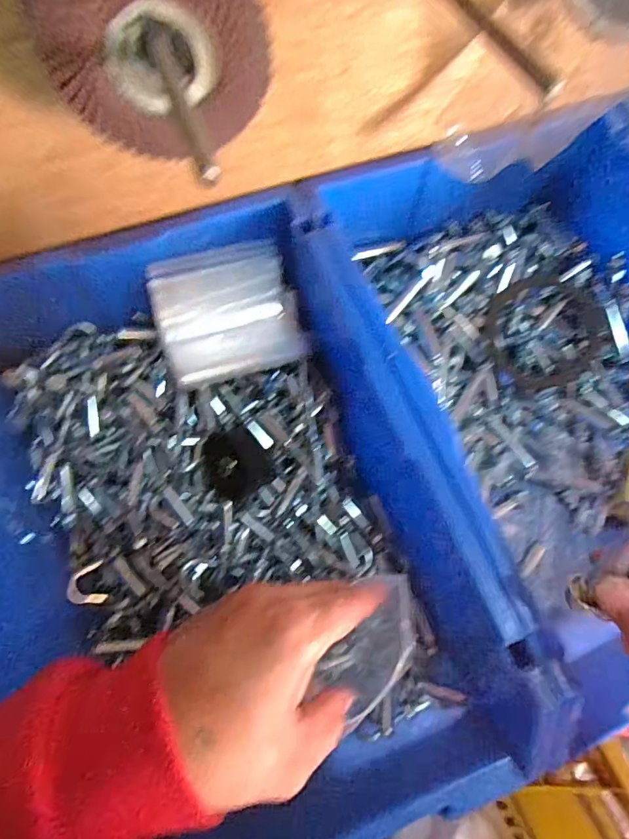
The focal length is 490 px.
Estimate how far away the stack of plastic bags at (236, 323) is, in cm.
42.3
